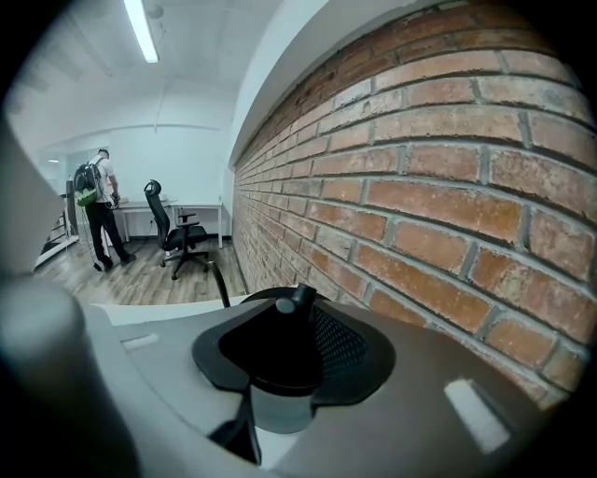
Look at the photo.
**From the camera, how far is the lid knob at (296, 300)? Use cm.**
9.6 cm.

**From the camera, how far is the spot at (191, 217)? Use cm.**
179.5 cm.

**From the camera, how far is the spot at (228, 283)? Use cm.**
140.4 cm.

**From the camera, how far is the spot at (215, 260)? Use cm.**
181.9 cm.

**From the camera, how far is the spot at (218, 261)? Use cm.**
179.4 cm.

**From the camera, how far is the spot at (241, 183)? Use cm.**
149.9 cm.

